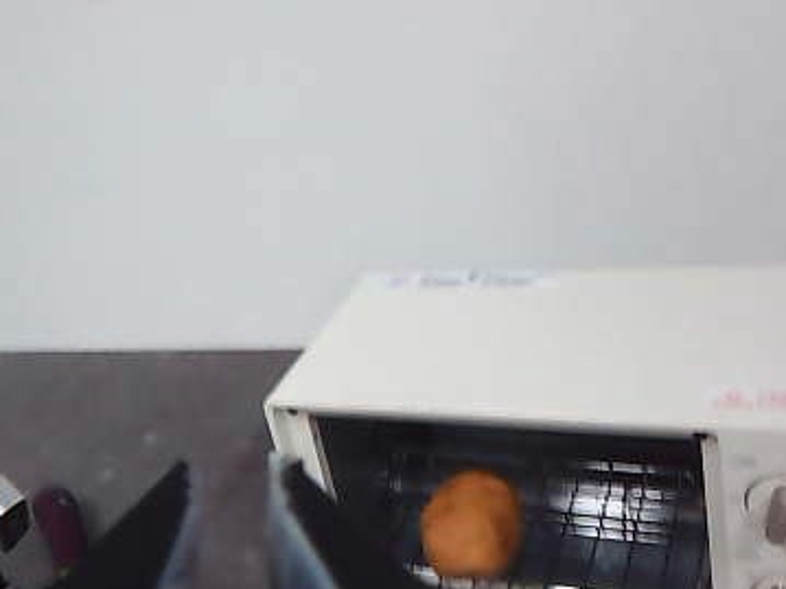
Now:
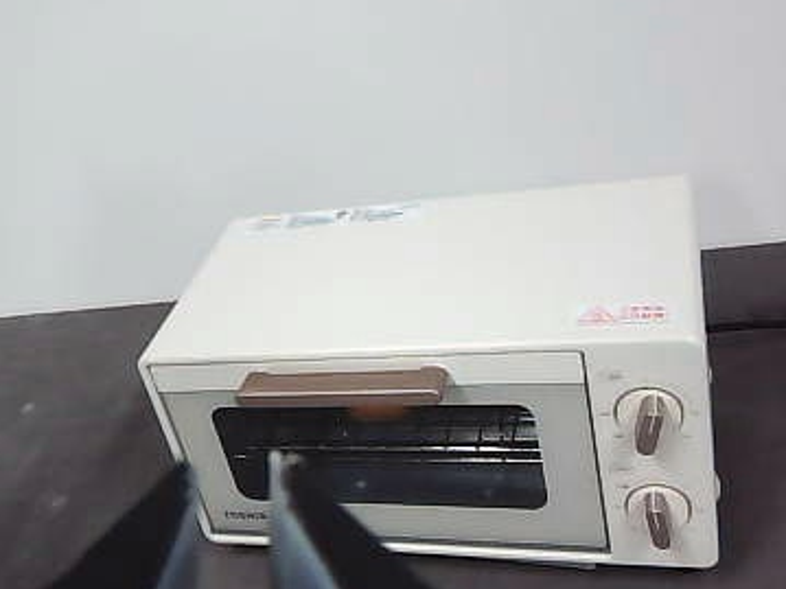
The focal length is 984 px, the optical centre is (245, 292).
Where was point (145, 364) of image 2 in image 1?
[271, 406]
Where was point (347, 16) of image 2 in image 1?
[491, 84]
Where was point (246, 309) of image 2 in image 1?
[373, 362]
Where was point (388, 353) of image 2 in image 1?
[514, 418]
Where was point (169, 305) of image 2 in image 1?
[297, 352]
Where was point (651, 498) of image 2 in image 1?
out of view
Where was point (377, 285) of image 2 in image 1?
[506, 350]
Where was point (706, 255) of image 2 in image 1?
out of view
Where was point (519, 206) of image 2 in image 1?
[657, 283]
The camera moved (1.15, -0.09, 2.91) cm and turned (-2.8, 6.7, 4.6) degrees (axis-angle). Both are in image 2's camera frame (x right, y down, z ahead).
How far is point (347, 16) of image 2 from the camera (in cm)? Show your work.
Same point in image 1: (491, 84)
Lens distortion: small
With the camera's turn undone = (491, 84) rotated by (2.8, -6.7, -4.6) degrees = (355, 24)
Parallax in x = 355 - 347 = 8 px, too small to triangulate
Depth by eye ≈ 94.4 cm
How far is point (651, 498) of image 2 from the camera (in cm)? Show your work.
Same point in image 1: out of view, so can't triangulate
Depth by eye ≈ 60.5 cm
